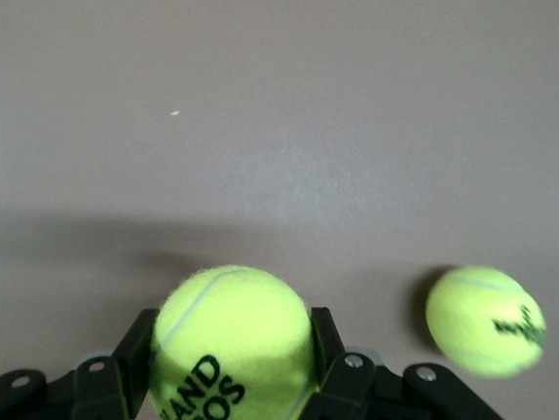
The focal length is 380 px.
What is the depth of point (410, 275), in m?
0.278
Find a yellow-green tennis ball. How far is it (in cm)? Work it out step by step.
Position in the image: (486, 323)
Endpoints: (449, 358), (521, 286)
Apparent size = sqrt((521 - 449)^2 + (358 - 286)^2) = 102 px
Physical size: about 6.4 cm
Depth = focal length * physical size / apparent size = 380 * 6.4 / 102 = 23.8 cm
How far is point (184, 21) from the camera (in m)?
0.281
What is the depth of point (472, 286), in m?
0.237
